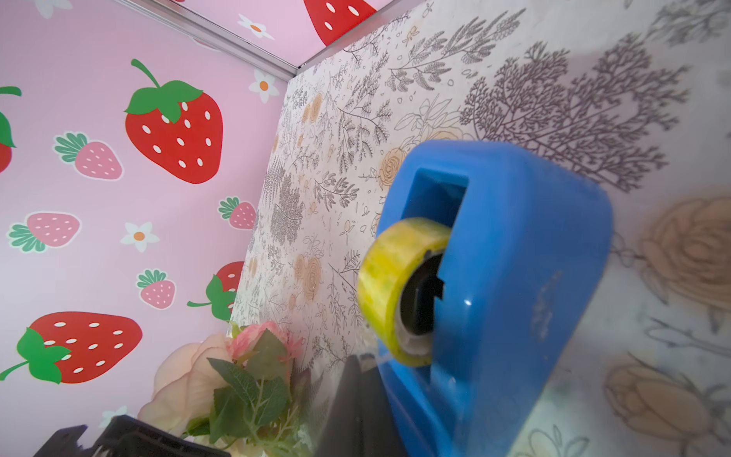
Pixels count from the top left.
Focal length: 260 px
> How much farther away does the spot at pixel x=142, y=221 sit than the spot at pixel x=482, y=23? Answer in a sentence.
It's 39.9 cm farther away.
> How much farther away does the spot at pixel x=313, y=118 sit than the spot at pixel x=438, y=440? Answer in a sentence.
It's 27.0 cm farther away.
